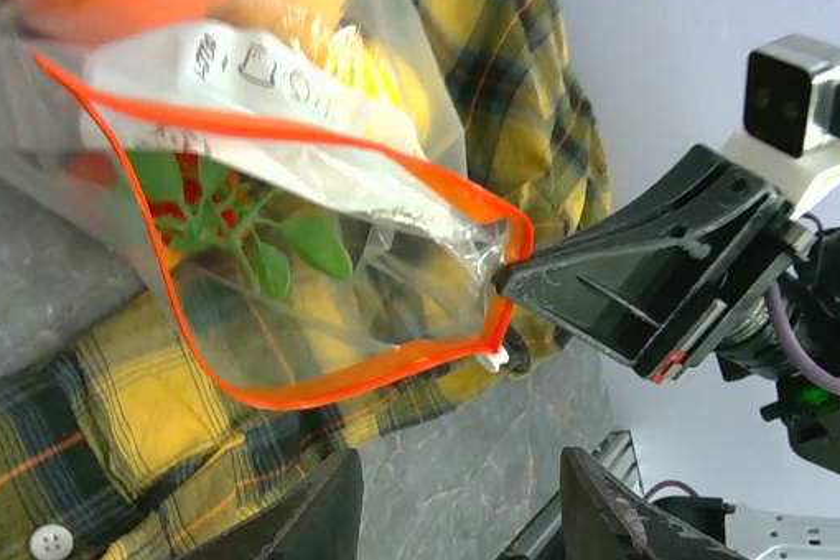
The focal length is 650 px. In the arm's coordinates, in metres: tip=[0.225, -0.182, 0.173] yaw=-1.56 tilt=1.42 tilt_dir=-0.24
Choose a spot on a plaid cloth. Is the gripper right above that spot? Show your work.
Plaid cloth: pixel (112, 442)
Spot straight below the gripper: (90, 519)
Gap right in the image ~ 0.004 m
Gap up in the image ~ 0.029 m
Image right, in the arm's axes = (cos(yaw), sin(yaw)) = (cos(-1.56), sin(-1.56)) = (0.011, -1.000)
Image up, in the arm's axes = (-sin(yaw), cos(yaw)) = (1.000, 0.011)
Move = gap right * image right + gap up * image up = 0.004 * (0.011, -1.000) + 0.029 * (1.000, 0.011) = (0.029, -0.004) m
Target = tip + move = (0.225, -0.182) + (0.029, -0.004) = (0.254, -0.186) m
Distance to move = sqrt(0.029**2 + (-0.004)**2) = 0.029 m
Lined up (within 0.02 m)? 0.029 >= 0.02, so no
